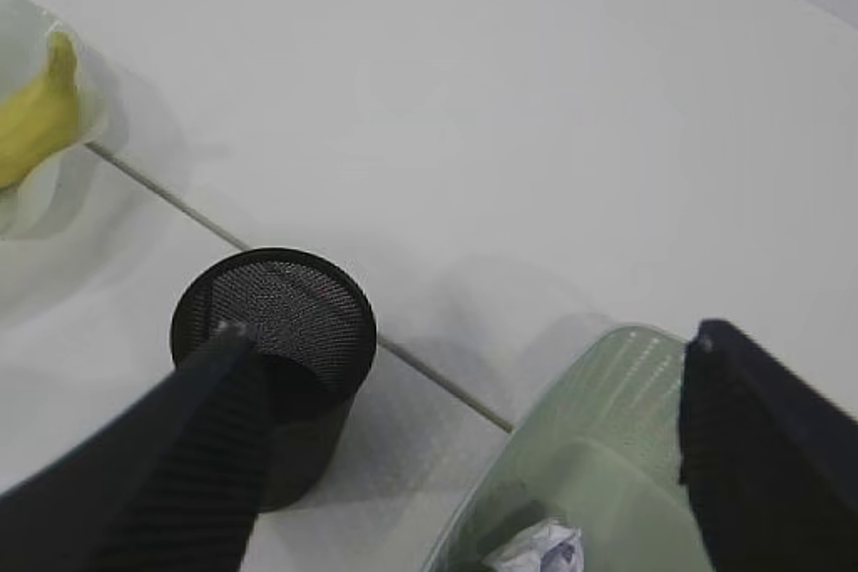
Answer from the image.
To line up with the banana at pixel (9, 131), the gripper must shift left.
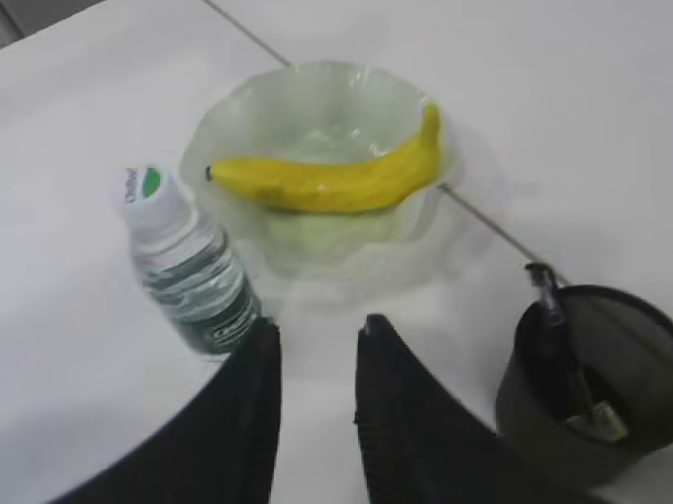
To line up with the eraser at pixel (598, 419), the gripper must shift right.
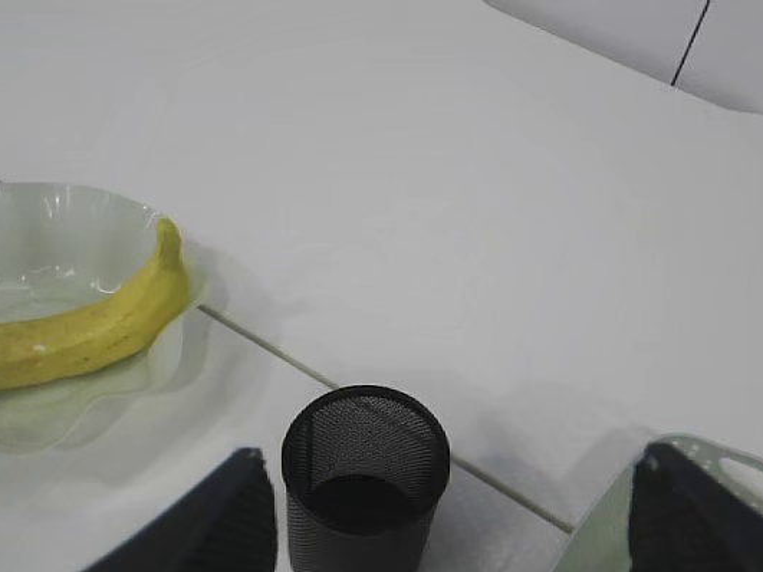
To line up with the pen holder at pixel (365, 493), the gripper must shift left.
